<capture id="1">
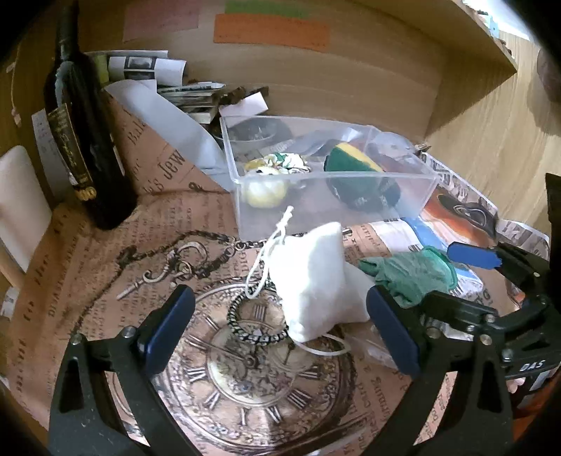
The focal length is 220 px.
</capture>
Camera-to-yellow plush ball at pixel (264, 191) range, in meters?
0.163
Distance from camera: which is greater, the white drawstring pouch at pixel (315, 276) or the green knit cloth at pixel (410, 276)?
green knit cloth
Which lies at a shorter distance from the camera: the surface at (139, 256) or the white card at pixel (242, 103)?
surface at (139, 256)
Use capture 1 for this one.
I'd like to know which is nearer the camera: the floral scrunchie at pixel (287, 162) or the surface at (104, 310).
surface at (104, 310)
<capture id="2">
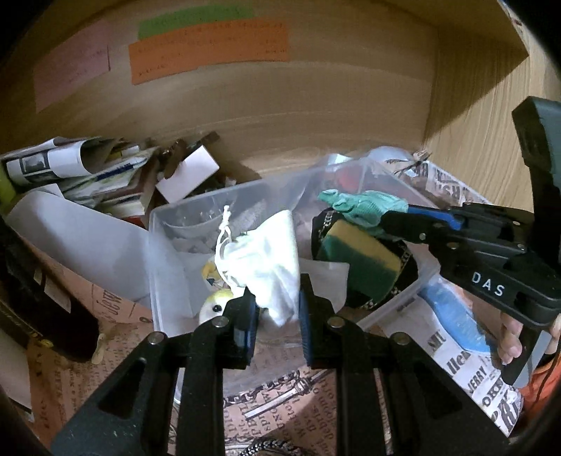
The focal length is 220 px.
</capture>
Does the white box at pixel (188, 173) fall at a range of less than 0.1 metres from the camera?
no
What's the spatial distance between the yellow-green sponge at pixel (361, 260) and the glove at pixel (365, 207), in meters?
0.040
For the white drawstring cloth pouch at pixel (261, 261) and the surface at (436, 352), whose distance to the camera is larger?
surface at (436, 352)
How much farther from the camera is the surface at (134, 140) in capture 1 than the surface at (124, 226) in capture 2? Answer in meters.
0.027
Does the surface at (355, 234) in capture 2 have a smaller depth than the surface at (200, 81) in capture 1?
yes
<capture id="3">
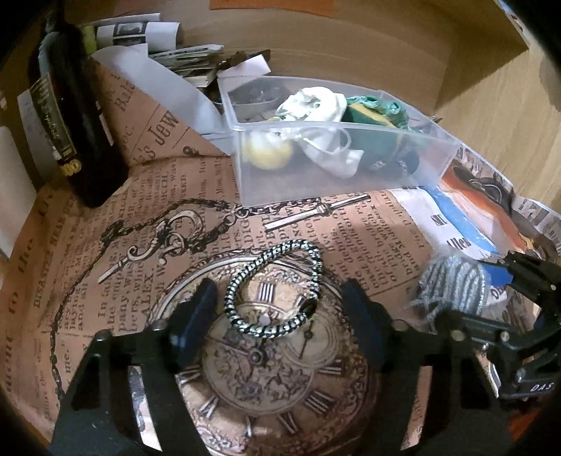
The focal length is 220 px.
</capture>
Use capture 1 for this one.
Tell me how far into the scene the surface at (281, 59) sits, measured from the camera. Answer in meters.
0.300
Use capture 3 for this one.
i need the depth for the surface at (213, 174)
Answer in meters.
0.203
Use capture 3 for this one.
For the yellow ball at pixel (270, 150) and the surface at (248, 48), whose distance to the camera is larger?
surface at (248, 48)
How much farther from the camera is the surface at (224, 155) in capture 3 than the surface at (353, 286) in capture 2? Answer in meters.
0.058
